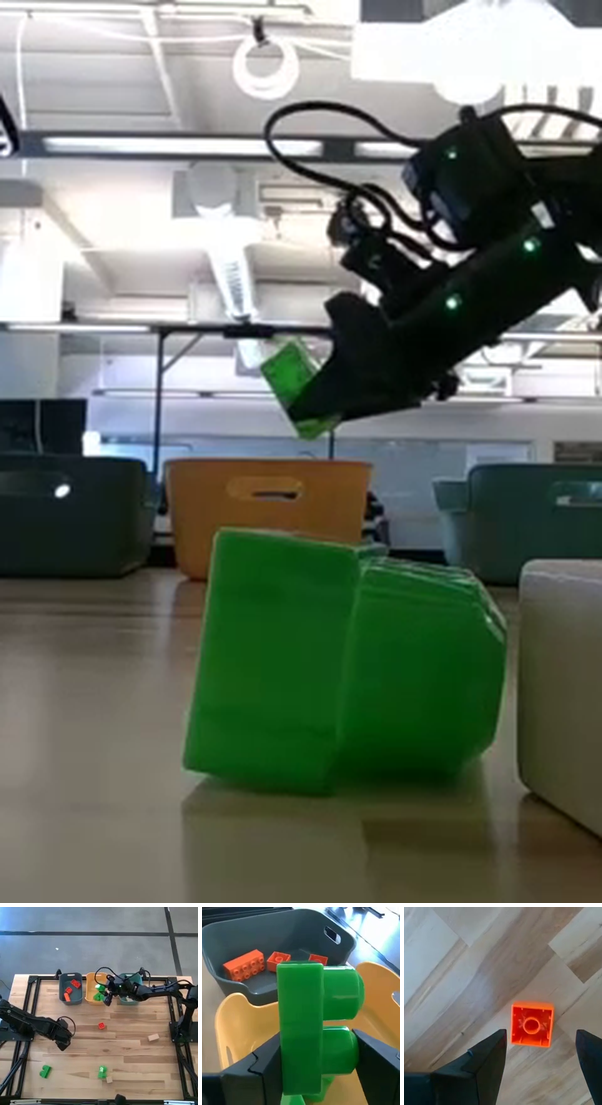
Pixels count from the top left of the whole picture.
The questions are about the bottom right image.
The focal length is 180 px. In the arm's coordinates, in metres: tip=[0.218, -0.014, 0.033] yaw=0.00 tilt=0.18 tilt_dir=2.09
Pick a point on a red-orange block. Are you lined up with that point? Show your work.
Red-orange block: at (532, 1023)
Going straight down, the gripper lands at: (544, 1023)
Offset right in the picture ≈ -0.009 m
Offset up in the picture ≈ -0.001 m
Picture right, in the arm's axes = (cos(yaw), sin(yaw)) = (cos(0.00), sin(0.00)) = (1.000, 0.000)
Picture up, in the arm's axes = (-sin(yaw), cos(yaw)) = (0.000, 1.000)
Move = offset right * picture right + offset up * picture up = -0.009 * (1.000, 0.000) + (-0.001) * (0.000, 1.000) = (-0.009, -0.001) m
Target = tip + move = (0.218, -0.014) + (-0.009, -0.001) = (0.209, -0.015) m
Length of the move = sqrt((-0.009)^2 + (-0.001)^2) = 0.009 m
Lined up (within 0.02 m)? 0.009 < 0.02, so yes
